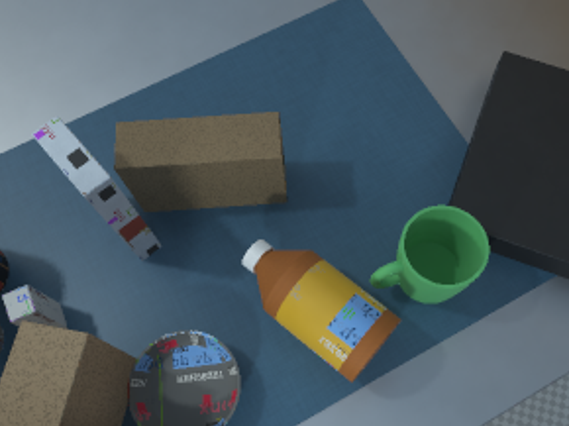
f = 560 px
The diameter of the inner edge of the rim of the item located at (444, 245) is 6.9 cm.
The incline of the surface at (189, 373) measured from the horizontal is 0°.
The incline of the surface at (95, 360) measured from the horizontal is 90°.
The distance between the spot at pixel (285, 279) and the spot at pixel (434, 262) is 16.0 cm.
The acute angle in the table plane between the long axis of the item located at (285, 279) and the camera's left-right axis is 41°.
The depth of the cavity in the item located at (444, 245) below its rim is 6.9 cm.
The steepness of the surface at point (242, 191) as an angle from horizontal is 90°.
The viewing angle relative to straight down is 24°.
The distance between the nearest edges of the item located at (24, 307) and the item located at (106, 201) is 8.5 cm.
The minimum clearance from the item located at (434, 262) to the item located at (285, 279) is 0.9 cm.
